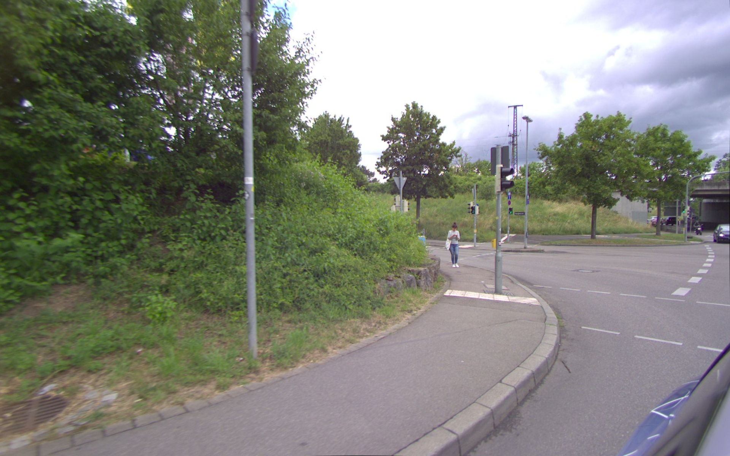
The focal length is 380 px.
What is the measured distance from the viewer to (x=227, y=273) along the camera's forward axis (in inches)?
197

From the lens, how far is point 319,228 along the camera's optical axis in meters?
6.83

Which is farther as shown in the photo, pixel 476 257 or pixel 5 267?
pixel 476 257

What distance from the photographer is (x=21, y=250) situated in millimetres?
3729

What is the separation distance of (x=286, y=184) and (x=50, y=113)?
4.19m

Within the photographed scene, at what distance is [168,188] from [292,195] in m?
2.52

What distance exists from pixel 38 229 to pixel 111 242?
72 cm

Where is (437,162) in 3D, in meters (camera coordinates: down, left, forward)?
(-5.52, -7.26, 35.42)

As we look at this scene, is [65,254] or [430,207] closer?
[65,254]

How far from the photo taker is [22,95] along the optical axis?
4309 mm

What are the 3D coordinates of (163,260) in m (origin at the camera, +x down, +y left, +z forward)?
(0.47, 2.65, 5.08)

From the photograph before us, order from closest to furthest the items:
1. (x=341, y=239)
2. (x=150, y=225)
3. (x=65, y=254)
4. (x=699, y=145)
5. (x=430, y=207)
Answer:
(x=65, y=254), (x=150, y=225), (x=341, y=239), (x=699, y=145), (x=430, y=207)

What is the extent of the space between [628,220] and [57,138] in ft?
190

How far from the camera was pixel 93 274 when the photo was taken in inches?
179

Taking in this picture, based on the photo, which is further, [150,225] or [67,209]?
[150,225]

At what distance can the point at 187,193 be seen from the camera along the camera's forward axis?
6.73 metres

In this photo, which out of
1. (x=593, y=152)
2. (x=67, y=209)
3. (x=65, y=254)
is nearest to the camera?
(x=65, y=254)

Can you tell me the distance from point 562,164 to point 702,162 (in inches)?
655

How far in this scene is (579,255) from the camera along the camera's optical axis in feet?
63.5

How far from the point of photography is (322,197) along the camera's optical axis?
28.5 ft

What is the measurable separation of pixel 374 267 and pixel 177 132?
392cm

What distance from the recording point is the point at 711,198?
2644 inches

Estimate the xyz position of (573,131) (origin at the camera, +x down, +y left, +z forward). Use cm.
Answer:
(-744, -1791, 3175)
